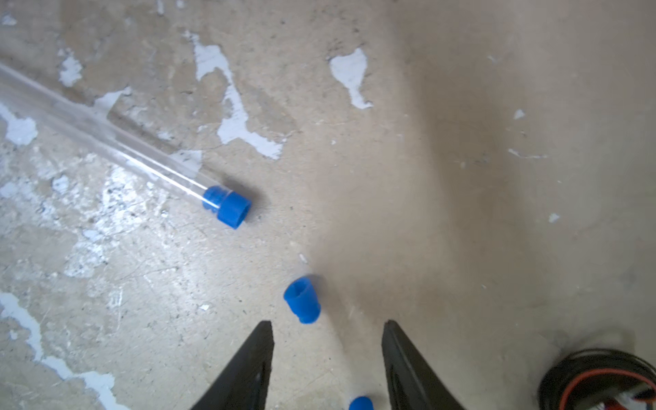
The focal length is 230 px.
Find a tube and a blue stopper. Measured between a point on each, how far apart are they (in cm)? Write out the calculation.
Tube: pixel (71, 118), depth: about 11.0 cm
Blue stopper: pixel (301, 298), depth: about 12.4 cm
Offset in the image plane: about 13.9 cm
Depth offset = 12.4 - 11.0 = 1.4 cm
Straight-line distance = sqrt(offset in the image plane^2 + depth offset^2) = sqrt(13.9^2 + 1.4^2) = 14.0 cm
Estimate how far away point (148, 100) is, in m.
0.11
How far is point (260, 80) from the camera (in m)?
0.12
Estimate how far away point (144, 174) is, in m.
0.12
